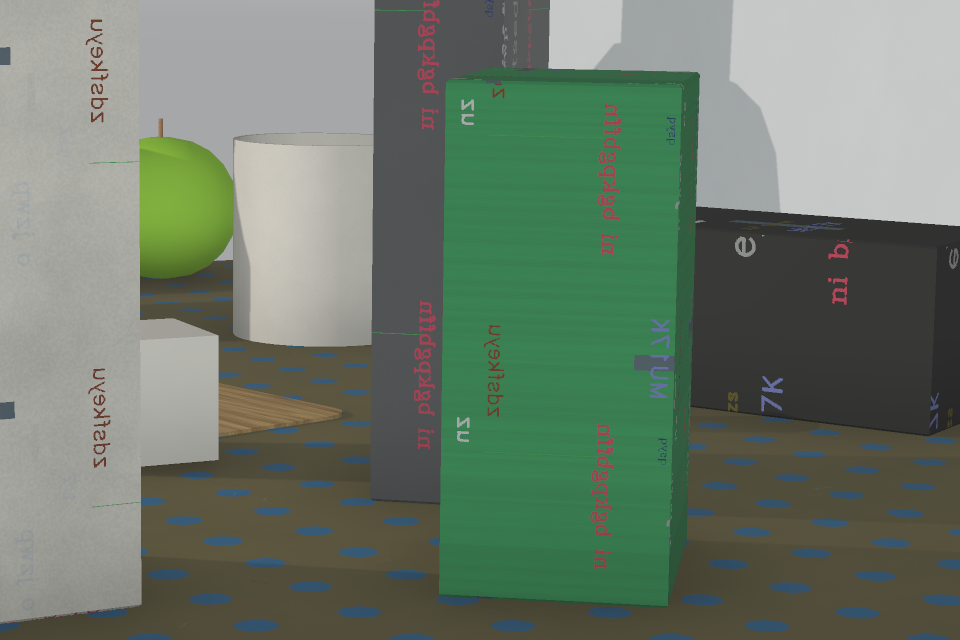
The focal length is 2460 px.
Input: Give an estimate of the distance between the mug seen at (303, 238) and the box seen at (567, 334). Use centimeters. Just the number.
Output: 45
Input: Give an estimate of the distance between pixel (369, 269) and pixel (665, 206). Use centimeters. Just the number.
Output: 47
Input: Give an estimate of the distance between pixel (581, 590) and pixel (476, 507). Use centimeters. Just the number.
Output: 4
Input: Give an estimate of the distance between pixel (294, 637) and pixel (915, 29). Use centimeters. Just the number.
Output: 57
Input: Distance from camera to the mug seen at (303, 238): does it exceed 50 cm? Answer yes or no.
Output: Yes
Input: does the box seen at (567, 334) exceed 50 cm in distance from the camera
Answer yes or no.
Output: Yes
